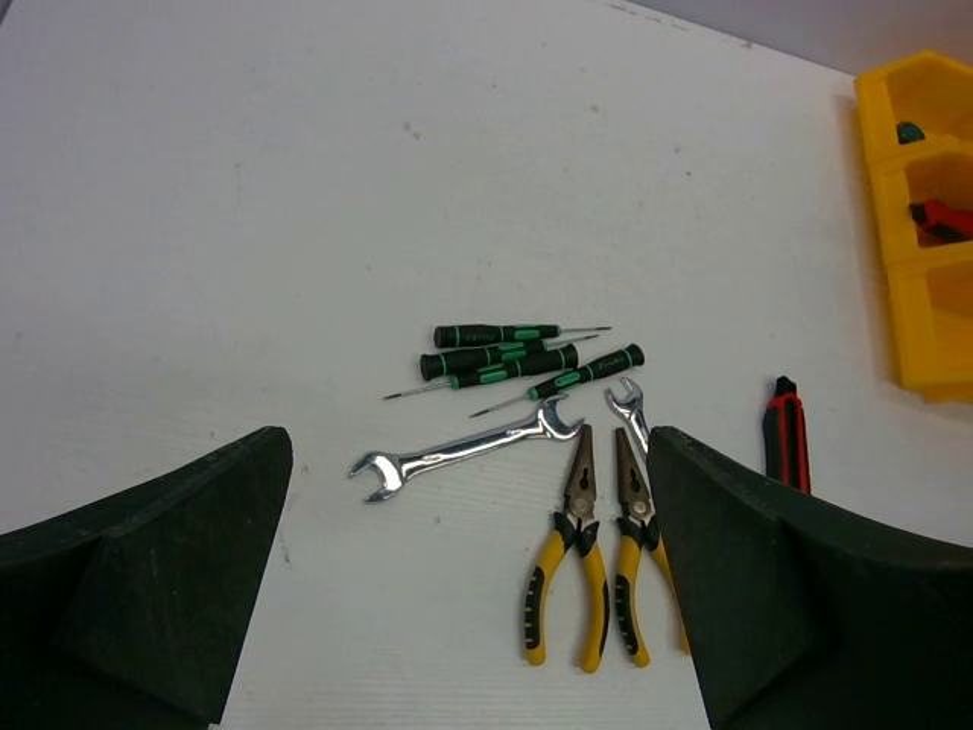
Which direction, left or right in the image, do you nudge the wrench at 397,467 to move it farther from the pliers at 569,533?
left
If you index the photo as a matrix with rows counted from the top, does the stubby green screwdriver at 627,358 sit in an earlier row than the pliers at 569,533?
yes
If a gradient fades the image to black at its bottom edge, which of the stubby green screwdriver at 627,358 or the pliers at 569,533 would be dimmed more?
the pliers
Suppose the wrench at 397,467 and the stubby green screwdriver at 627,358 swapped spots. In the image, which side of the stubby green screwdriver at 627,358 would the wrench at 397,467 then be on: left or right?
right
